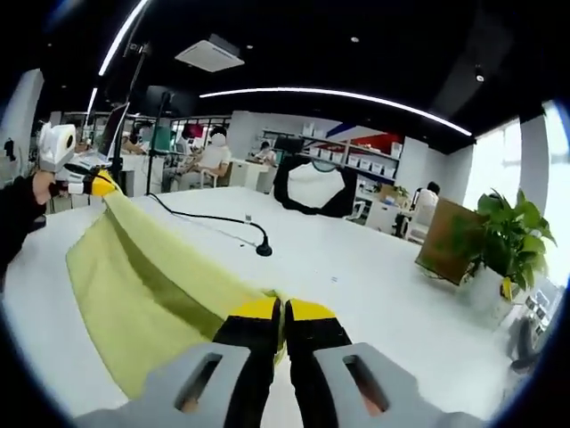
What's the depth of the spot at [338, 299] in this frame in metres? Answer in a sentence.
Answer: The estimated depth of the spot at [338, 299] from the camera is 0.31 metres.
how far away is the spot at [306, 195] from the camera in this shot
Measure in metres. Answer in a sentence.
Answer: Seen from the camera, the spot at [306, 195] lies at a depth of 1.02 metres.
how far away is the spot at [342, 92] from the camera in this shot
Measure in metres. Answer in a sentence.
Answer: Measured from the camera, the spot at [342, 92] is 2.95 metres away.
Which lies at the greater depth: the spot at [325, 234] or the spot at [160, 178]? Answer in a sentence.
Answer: When the spot at [325, 234] and the spot at [160, 178] are compared by camera distance, the farther is the spot at [160, 178].
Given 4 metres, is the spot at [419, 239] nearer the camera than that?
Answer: Yep.
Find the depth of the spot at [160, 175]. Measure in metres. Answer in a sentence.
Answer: The camera sees the spot at [160, 175] at a depth of 1.89 metres.
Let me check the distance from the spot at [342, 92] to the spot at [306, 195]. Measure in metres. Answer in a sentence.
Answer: Between the spot at [342, 92] and the spot at [306, 195], the distance is 3.12 metres.
